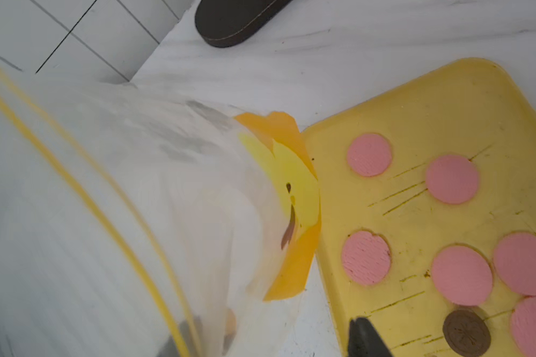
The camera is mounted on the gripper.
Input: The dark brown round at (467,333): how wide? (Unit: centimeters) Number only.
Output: 3.1
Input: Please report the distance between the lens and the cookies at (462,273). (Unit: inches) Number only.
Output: 11.4
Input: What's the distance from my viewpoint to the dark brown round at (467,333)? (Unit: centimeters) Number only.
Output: 27.2
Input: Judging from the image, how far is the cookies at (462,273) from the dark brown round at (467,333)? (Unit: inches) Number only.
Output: 1.6
